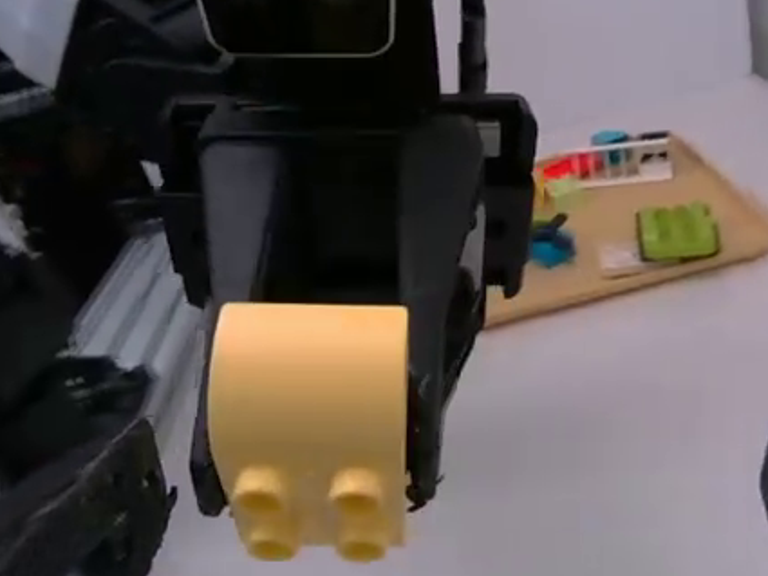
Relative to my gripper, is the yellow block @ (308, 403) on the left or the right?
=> Left
